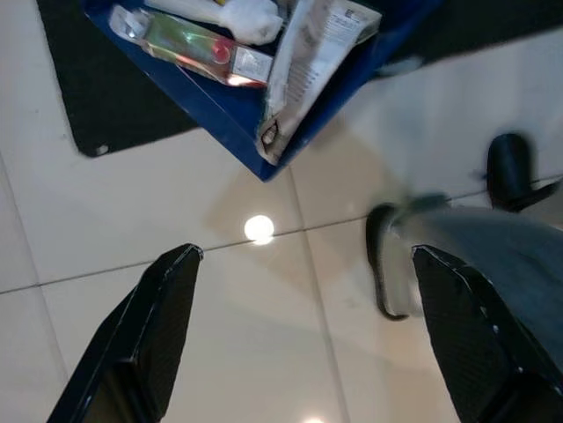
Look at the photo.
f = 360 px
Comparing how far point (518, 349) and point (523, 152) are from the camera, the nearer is point (518, 349).
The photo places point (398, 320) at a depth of 64.3cm.
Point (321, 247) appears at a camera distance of 65.1cm.
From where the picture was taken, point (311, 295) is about 66.3cm away.
